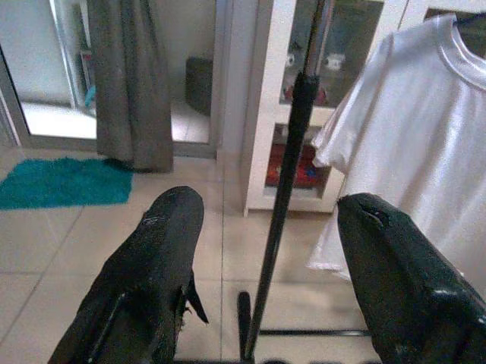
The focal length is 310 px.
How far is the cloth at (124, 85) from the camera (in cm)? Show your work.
Actual size ≈ 23.9 cm
Opposite edges: (96, 87), (168, 83)
Size in pixels = √((168 - 96)² + (87 - 83)²) = 72 px
Distance from the camera = focal length · actual size / size in pixels = 310 · 23.9 / 72 = 102.9 cm
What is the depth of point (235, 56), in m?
1.144
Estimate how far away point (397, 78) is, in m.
0.452
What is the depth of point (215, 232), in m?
1.097
